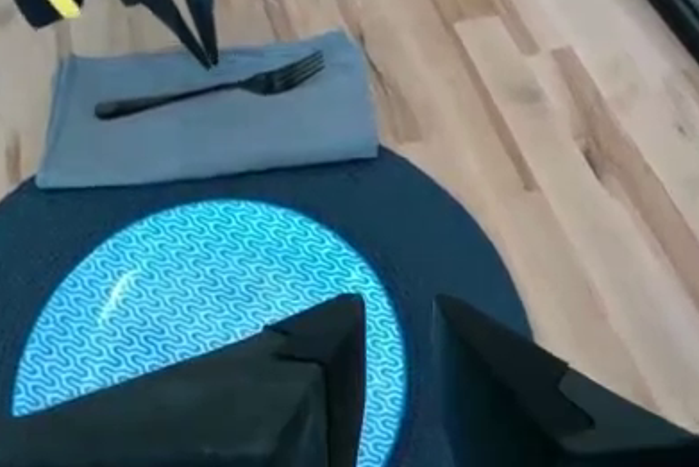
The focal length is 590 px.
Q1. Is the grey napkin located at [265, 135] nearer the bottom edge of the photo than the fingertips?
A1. No.

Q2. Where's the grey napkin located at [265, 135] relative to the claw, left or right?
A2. From what I can see, left.

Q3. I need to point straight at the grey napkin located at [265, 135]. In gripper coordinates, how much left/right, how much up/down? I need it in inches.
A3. Move the gripper 2.8 in left and 1.3 in down.

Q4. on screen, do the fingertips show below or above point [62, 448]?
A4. The fingertips appear above point [62, 448] in the image.

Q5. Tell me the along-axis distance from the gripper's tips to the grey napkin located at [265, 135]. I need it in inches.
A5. It's 12.7 in.

